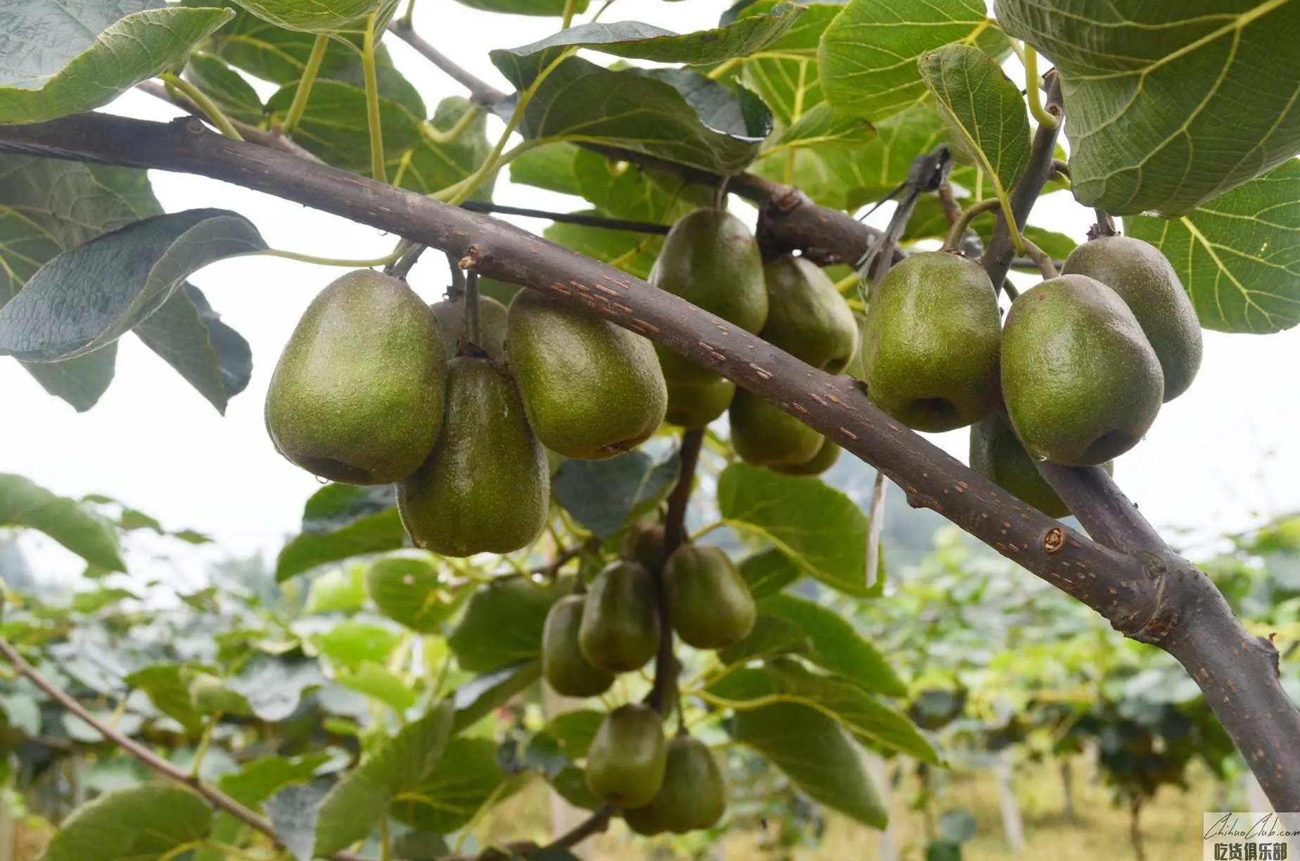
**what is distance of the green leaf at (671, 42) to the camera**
roughly 0.476 metres

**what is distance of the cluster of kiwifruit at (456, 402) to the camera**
roughly 0.517 metres

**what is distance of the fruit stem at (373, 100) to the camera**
roughly 0.512 metres

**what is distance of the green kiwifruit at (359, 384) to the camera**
roughly 0.482 metres

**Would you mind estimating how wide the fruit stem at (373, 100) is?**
roughly 0.004 metres

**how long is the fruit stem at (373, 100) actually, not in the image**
roughly 0.055 metres

